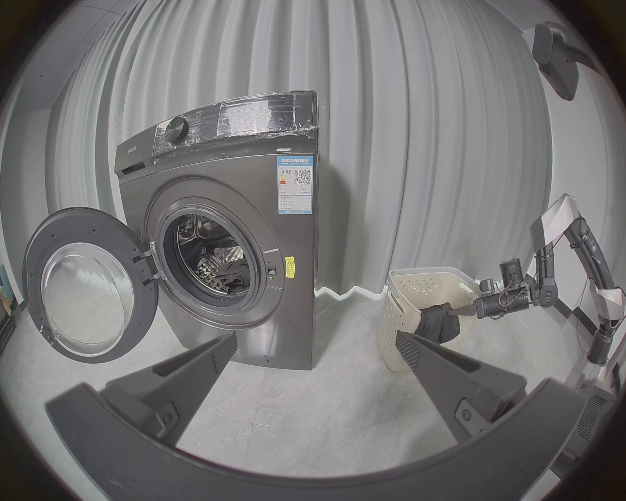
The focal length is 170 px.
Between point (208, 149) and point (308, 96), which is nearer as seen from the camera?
point (308, 96)

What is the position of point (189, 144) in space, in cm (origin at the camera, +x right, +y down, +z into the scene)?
(-25.4, -21.7, 26.6)

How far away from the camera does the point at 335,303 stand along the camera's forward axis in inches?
38.37

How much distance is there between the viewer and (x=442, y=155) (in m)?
0.735

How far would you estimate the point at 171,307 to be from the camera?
1.576ft

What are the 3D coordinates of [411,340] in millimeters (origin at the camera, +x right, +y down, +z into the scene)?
(57, 52, 81)

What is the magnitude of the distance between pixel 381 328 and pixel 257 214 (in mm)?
674

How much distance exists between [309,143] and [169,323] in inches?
31.48

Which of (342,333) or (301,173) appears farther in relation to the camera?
(342,333)

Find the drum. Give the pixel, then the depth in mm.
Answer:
[216,262], 741 mm

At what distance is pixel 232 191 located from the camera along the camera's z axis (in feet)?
1.062

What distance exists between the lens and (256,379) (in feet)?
1.769

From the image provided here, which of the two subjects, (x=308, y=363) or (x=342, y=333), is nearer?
(x=308, y=363)

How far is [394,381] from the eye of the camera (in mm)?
522

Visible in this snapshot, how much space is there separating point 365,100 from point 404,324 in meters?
0.969

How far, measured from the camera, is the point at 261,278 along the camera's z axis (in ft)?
1.347

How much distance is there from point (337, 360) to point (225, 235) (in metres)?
0.716

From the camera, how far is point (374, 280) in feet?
3.304
